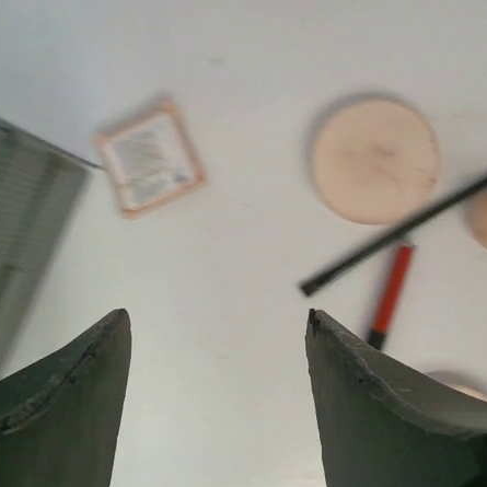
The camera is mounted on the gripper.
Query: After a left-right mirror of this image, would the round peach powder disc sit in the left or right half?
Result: left
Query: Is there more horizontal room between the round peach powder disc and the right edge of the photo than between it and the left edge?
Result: no
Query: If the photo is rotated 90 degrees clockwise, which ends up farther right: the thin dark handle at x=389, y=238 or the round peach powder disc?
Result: the round peach powder disc
